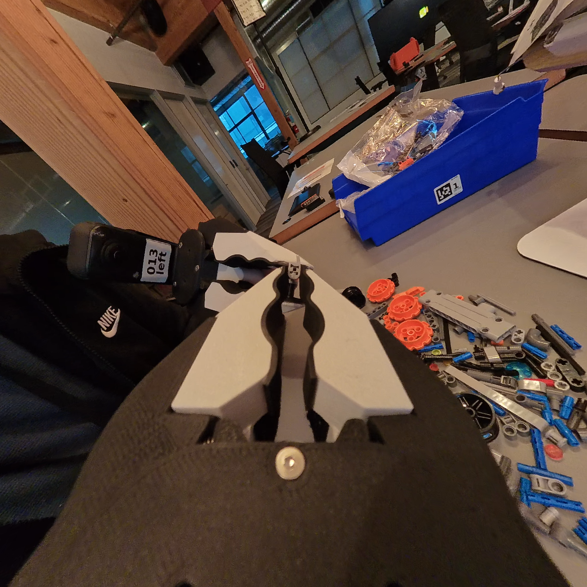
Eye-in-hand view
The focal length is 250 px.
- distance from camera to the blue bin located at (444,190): 0.396 metres
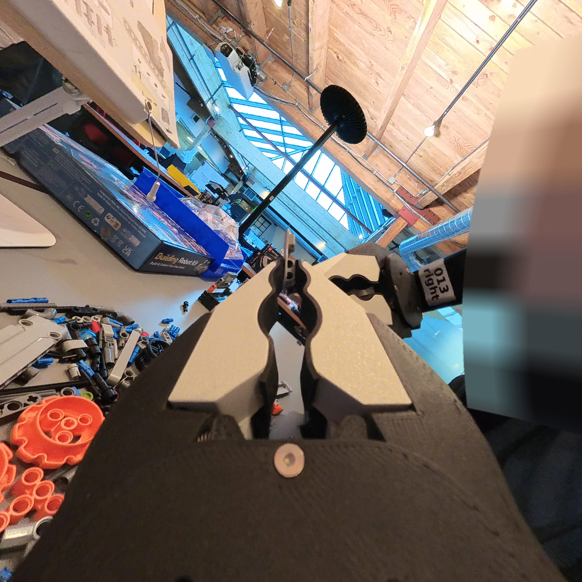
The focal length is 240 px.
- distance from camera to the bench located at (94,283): 0.266 metres
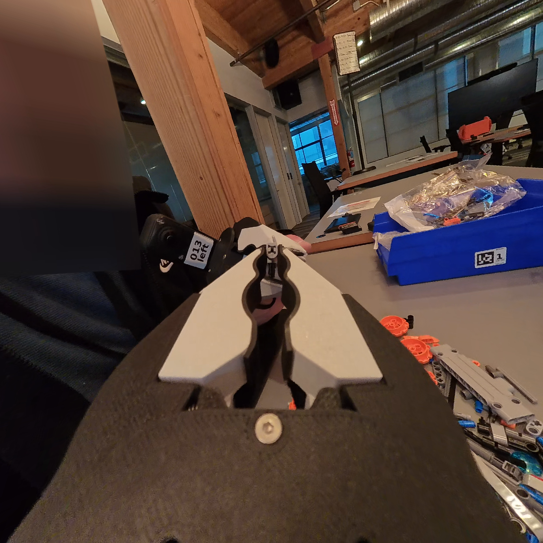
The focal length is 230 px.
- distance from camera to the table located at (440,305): 0.351 metres
